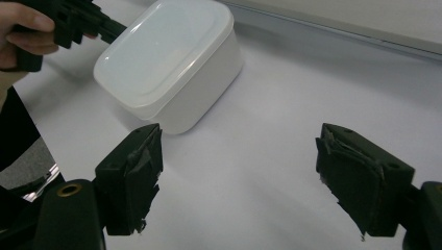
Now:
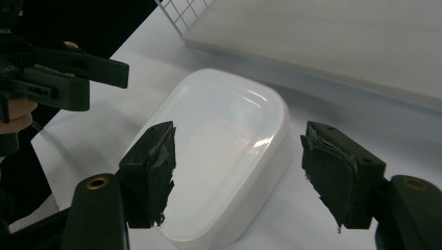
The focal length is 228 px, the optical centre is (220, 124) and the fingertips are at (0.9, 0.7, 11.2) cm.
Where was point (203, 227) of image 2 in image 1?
[156, 96]
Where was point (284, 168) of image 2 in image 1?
[233, 76]
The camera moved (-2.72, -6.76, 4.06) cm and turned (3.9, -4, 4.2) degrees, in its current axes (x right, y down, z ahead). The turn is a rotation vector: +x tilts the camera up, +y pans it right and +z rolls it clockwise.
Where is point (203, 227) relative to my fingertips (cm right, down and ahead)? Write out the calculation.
In image 1: (156, 96)
Lens distortion: small
With the camera's turn undone = (156, 96) rotated by (-3.9, 4, -4.2) degrees = (172, 116)
Parallax in y = 116 - 227 = -111 px
Pixels from centre = 116 - 124 = -8 px
Depth = (focal length * move down - pixels from centre * move ahead) / parallax = (228 * (-6.76) - (-8) * 4.06) / (-111) = (-1541.28 - (-32.48)) / (-111) = -1508.8 / (-111) = 13.6 cm
Right of the camera = (x - centre x) * depth / focal length = (203 - 220) * 13.6 / 228 = -1.0 cm
Down from the camera = (y - centre y) * depth / focal length = (227 - 124) * 13.6 / 228 = 6.1 cm
Offset = (right, down, depth) - fingertips = (-1.0, 6.1, 13.6) - (0.9, 0.7, 11.2) = (-1.9, 5.4, 2.4) cm
Between the fingers? no
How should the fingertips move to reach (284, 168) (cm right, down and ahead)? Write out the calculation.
In image 1: (233, 76)
Lens distortion: small
With the camera's turn undone = (233, 76) rotated by (-3.9, 4, -4.2) degrees = (246, 90)
Parallax in y = 90 - 168 = -78 px
Pixels from centre = 90 - 124 = -34 px
Depth = (focal length * move down - pixels from centre * move ahead) / parallax = (228 * (-6.76) - (-34) * 4.06) / (-78) = (-1541.28 - (-138.04)) / (-78) = -1403.24 / (-78) = 18.0 cm
Right of the camera = (x - centre x) * depth / focal length = (284 - 220) * 18.0 / 228 = 5.1 cm
Down from the camera = (y - centre y) * depth / focal length = (168 - 124) * 18.0 / 228 = 3.5 cm
Offset = (right, down, depth) - fingertips = (5.1, 3.5, 18.0) - (0.9, 0.7, 11.2) = (4.2, 2.8, 6.8) cm
Between the fingers? no
